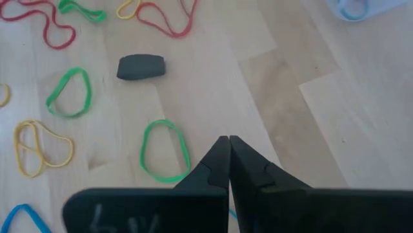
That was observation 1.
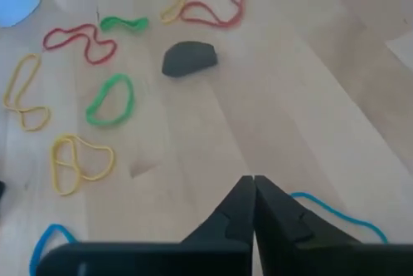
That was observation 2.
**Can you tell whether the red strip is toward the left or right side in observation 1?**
left

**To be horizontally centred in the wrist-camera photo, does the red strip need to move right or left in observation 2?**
right

